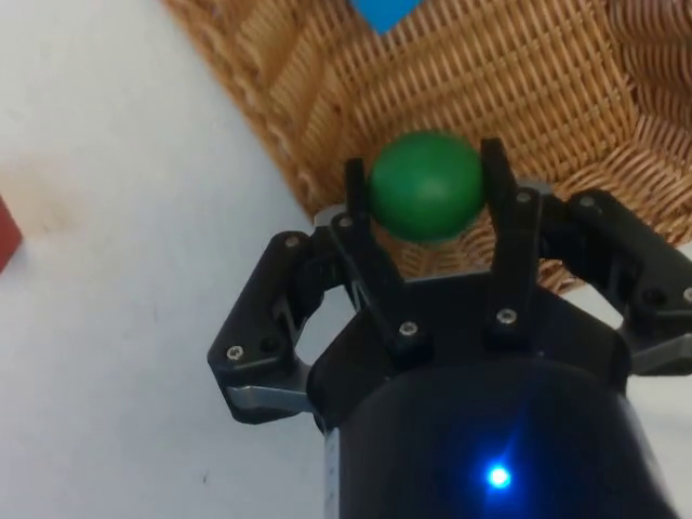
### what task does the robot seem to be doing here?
moving a ball into or out of a basket

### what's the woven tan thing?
It's a wicker basket.

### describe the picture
A black two-finger gripper with a blue light holds a green ball over a wicker basket on a white surface, with a blue object in the basket and part of a red object at the left edge.

### Tell which is farther away: point (56, 298) or the green ball @ (426, 185).
point (56, 298)

### Does point (571, 149) fall at a range of less than 0.7 m from the camera? (Y/N)
Y

